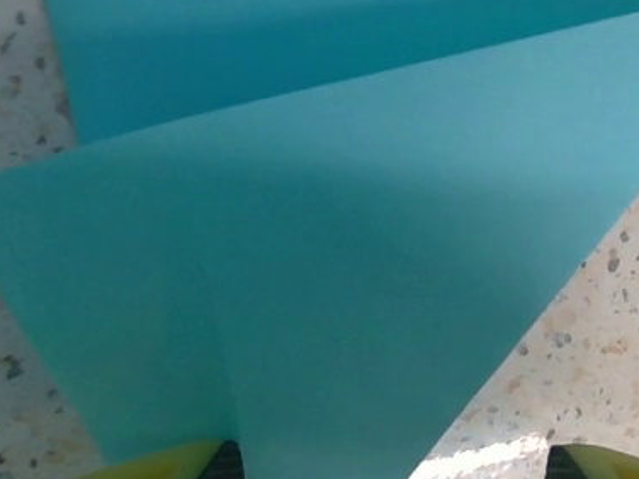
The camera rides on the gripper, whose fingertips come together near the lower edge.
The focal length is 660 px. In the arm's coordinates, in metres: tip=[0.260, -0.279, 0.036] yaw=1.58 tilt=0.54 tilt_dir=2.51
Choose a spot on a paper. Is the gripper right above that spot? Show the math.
Paper: at (420, 48)
Going straight down, the gripper lands at: (359, 437)
Error right in the image ≈ 0.009 m
Error up in the image ≈ 0.062 m
Image right, in the arm's axes = (cos(yaw), sin(yaw)) = (cos(1.58), sin(1.58)) = (-0.009, 1.000)
Image up, in the arm's axes = (-sin(yaw), cos(yaw)) = (-1.000, -0.009)
Move = error right × image right + error up × image up = 0.009 × (-0.009, 1.000) + 0.062 × (-1.000, -0.009) = (-0.062, 0.008) m
Goal = tip + move = (0.260, -0.279) + (-0.062, 0.008) = (0.198, -0.271) m
Length of the move = √((-0.062)² + 0.008²) = 0.063 m
Lined up (within 0.02 m)? 0.063 ≥ 0.02, so no
